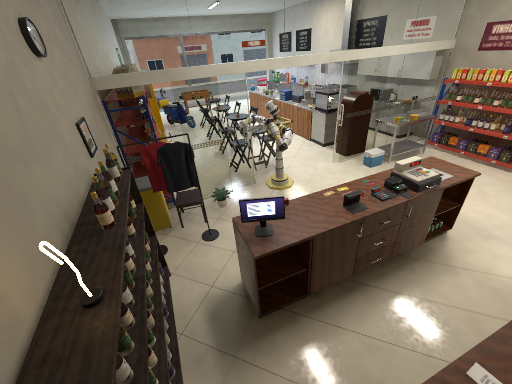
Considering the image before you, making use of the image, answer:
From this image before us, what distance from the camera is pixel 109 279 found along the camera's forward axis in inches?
46.85

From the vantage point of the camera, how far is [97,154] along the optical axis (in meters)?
2.623

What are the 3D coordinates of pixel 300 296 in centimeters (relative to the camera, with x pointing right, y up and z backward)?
(49.4, -116.0, -265.5)

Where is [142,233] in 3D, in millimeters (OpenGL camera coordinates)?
(-1005, -367, -2117)

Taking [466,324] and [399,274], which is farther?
[399,274]

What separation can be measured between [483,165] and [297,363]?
5762 mm

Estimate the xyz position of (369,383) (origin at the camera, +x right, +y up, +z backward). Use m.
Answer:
(0.966, -1.630, -2.036)

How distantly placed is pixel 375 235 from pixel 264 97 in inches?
309.32

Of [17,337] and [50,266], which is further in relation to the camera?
[50,266]

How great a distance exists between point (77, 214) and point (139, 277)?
2.084 feet

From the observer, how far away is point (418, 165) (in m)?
2.852

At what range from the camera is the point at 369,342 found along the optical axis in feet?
7.577

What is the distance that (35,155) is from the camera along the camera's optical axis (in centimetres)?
138.6

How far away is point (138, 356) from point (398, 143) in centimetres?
664.6

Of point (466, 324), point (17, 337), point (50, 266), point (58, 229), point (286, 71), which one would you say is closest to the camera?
point (17, 337)

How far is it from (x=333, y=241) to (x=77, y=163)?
239.8cm

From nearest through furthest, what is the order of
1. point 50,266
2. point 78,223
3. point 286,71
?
point 50,266 < point 78,223 < point 286,71

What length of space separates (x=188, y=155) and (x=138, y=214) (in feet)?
3.780

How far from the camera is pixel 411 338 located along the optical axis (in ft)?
7.587

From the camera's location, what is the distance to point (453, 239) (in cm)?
336.8

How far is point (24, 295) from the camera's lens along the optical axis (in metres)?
1.002

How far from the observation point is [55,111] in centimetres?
183.7

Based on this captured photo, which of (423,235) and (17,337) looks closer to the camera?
(17,337)
